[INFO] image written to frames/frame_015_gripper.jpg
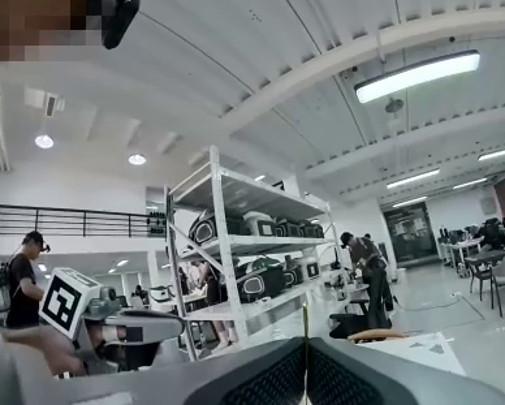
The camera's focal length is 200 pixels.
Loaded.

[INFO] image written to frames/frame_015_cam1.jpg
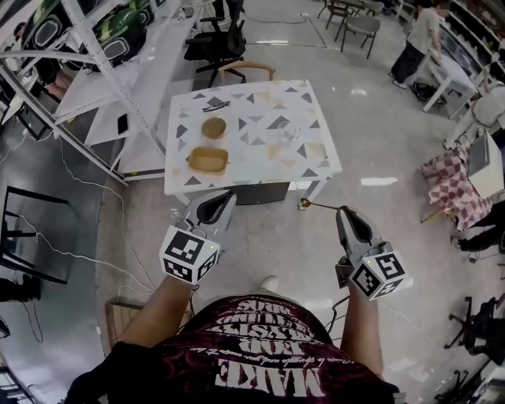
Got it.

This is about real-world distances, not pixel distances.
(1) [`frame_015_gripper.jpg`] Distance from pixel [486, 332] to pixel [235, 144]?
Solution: 3.53 metres
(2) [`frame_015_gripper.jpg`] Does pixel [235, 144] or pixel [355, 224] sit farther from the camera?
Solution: Pixel [355, 224]
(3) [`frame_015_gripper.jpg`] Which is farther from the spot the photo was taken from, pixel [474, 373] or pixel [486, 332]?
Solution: Pixel [486, 332]
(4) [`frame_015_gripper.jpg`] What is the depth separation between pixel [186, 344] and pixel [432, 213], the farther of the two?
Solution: 2.74 metres
